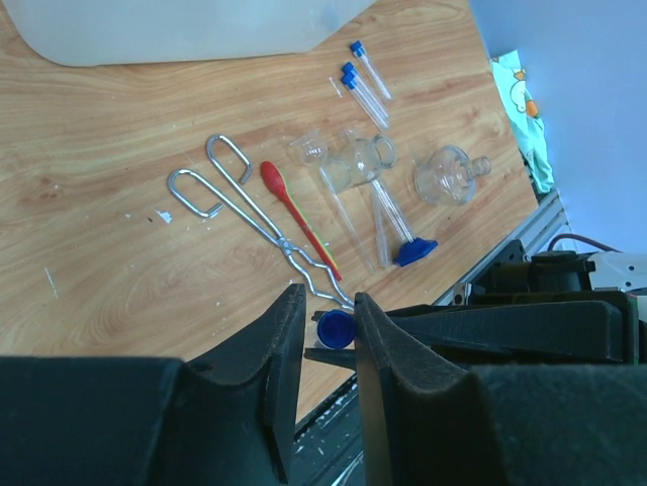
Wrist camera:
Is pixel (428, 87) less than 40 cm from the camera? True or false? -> false
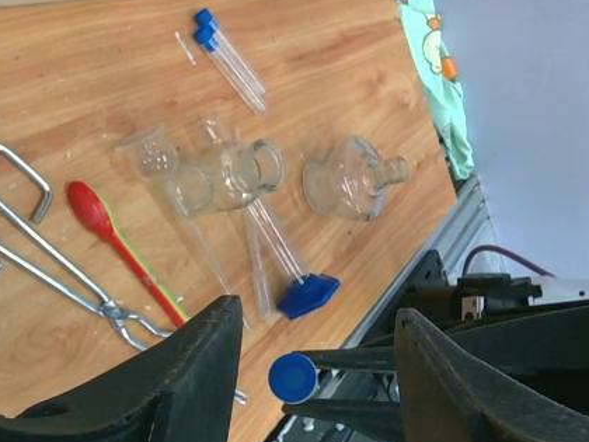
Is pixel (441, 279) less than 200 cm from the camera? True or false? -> true
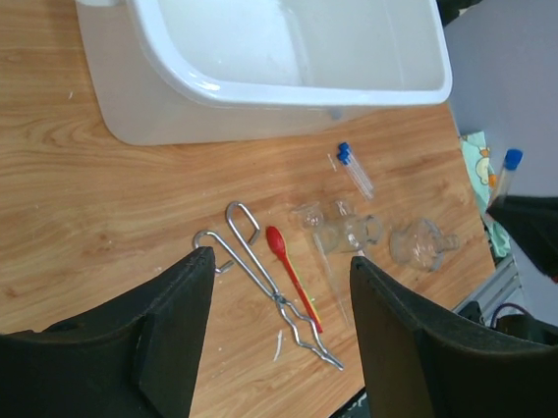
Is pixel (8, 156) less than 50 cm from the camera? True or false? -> true
